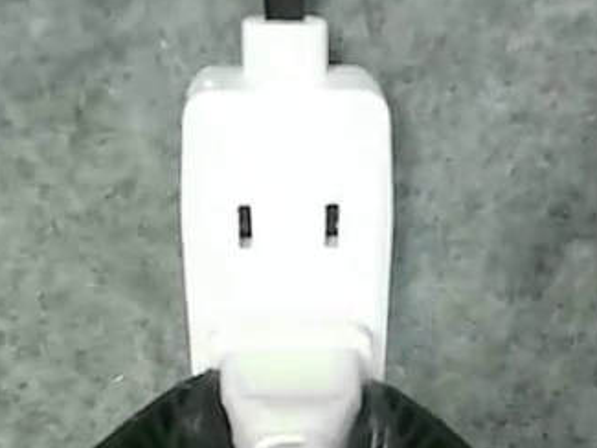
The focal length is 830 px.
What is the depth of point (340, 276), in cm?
11.0
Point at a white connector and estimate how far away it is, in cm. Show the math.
Position in the image: (285, 133)
Opposite edges: (186, 286), (388, 286)
Span in the image = 388 - 186 = 202 px
Real span ≈ 2.7 cm
Depth = focal length * real span / span in the image = 830 * 2.7 / 202 = 11.1 cm
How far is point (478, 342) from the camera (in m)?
0.131
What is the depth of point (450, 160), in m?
0.118
